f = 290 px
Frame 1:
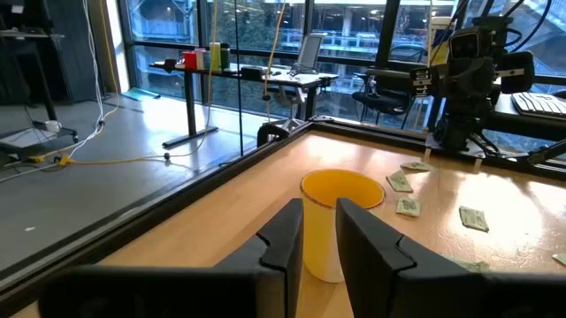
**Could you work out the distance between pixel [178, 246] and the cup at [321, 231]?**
Estimated: 0.18 m.

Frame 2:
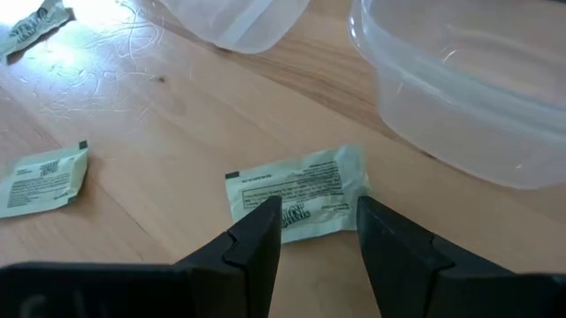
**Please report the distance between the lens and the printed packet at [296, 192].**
Close to 0.12 m.

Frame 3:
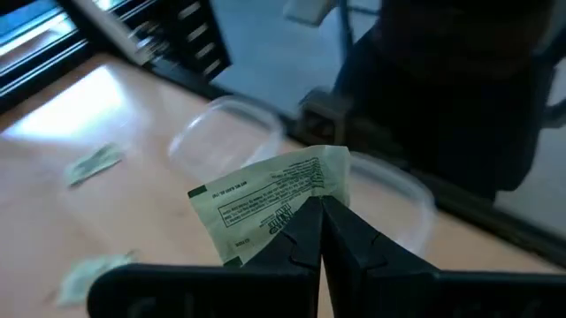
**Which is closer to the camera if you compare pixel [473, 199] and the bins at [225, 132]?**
The closer one is pixel [473, 199].

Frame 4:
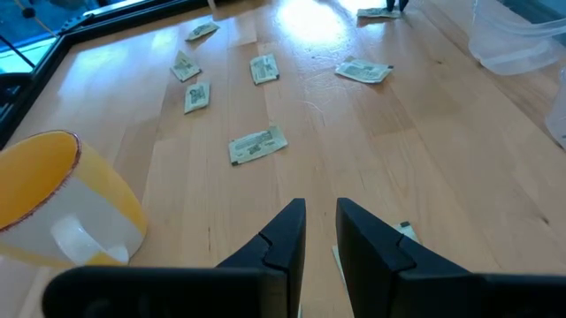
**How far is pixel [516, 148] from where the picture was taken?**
Pixel [516, 148] sits about 0.24 m away.

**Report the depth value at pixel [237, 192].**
Roughly 0.27 m from the viewpoint.

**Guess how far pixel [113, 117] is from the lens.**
I'd say 0.39 m.

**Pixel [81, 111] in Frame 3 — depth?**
It's 0.39 m away.

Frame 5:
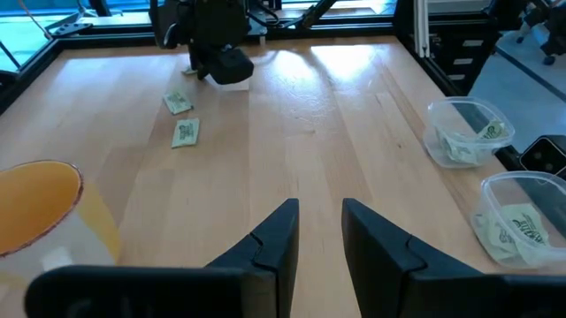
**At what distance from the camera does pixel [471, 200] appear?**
0.33 m.

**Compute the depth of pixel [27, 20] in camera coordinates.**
That's 2.38 m.

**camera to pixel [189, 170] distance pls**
The camera is 0.36 m from pixel [189, 170].

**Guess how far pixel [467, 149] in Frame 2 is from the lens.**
0.11 m, roughly.

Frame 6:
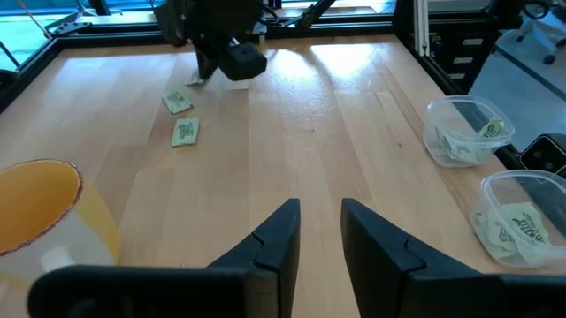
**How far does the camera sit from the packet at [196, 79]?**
0.51 m from the camera.

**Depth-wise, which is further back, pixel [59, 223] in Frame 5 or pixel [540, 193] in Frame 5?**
Pixel [540, 193] in Frame 5, I'd say.

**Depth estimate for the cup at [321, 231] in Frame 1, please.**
About 0.27 m.

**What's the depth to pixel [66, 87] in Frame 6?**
0.49 m.

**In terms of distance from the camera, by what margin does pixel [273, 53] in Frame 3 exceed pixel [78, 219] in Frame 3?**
About 1.27 m further away.

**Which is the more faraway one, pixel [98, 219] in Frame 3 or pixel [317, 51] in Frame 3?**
Probably pixel [317, 51] in Frame 3.

